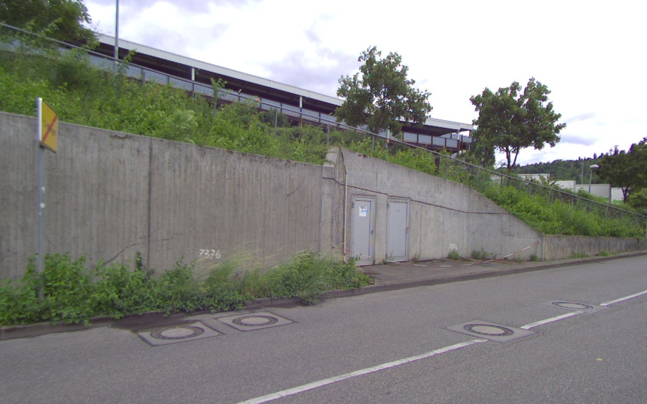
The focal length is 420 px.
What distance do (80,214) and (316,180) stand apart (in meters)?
5.07

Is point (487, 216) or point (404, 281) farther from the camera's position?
point (487, 216)

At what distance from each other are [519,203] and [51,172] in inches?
607

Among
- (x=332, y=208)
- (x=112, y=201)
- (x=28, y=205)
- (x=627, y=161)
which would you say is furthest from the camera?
(x=627, y=161)

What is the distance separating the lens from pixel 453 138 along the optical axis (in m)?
61.1

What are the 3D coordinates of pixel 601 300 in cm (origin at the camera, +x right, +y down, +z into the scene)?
(553, 189, 834)

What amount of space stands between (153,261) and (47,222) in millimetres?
1831

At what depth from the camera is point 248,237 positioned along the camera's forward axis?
8.95 m

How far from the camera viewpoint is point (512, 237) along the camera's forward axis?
15.8 meters

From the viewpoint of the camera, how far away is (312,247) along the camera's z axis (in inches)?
394

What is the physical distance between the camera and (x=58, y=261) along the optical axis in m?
6.34

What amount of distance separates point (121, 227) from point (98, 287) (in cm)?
142

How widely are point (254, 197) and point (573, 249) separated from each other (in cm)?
1496

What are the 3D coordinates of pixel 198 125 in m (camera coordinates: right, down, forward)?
(-3.12, -1.83, 10.37)

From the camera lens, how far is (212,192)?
8.46 meters

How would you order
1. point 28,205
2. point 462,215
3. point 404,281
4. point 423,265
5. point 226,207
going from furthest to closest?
1. point 462,215
2. point 423,265
3. point 404,281
4. point 226,207
5. point 28,205

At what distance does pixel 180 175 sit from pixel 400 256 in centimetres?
804

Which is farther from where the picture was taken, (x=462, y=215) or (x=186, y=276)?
(x=462, y=215)

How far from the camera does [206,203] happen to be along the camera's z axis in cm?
839

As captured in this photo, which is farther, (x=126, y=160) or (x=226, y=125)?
(x=226, y=125)

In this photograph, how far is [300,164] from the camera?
9.81 meters

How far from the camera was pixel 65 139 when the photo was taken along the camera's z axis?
22.6 ft

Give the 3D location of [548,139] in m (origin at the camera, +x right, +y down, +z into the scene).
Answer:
(12.94, -3.45, 24.42)
